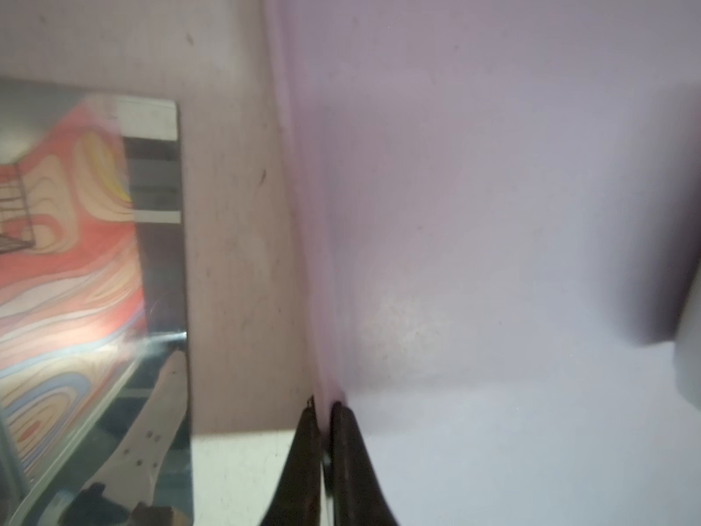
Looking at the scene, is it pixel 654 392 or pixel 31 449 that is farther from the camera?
pixel 654 392

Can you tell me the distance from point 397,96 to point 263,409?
95mm

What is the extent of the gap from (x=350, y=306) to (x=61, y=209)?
0.258ft

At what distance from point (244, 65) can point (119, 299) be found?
6.6 centimetres

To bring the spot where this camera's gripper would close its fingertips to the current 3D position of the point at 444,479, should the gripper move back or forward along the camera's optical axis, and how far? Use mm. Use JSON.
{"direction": "forward", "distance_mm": 21}

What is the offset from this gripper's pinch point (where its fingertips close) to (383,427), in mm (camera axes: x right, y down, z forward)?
(20, 5, 10)

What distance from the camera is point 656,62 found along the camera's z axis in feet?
0.276

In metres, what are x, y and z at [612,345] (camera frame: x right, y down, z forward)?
(0.086, 0.026, 0.107)

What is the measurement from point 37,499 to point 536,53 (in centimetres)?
19.0

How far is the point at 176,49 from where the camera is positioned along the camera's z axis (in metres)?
0.062

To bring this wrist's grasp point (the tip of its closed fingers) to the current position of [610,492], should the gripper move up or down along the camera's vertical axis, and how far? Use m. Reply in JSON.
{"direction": "down", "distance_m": 0.037}

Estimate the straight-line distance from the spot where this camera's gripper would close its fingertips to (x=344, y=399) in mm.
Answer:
10

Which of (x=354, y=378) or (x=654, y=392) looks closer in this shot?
(x=354, y=378)

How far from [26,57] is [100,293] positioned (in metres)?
0.052

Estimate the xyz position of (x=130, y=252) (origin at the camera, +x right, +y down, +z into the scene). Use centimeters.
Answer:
(-5.8, -0.3, 7.2)

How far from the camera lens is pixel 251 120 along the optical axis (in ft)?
0.229

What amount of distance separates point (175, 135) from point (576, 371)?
0.141 meters

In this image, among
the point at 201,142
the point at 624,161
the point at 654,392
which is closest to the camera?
the point at 201,142

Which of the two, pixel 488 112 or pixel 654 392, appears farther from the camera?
pixel 654 392

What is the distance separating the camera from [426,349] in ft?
0.319

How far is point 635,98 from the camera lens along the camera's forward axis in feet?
0.282

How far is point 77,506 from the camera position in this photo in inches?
3.56

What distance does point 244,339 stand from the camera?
0.086 metres

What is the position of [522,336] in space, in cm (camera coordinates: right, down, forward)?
(5.4, 2.2, 10.0)

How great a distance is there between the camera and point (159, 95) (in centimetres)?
6.4

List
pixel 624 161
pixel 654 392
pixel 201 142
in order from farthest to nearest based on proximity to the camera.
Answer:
pixel 654 392 > pixel 624 161 > pixel 201 142

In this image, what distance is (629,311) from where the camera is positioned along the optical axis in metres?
0.103
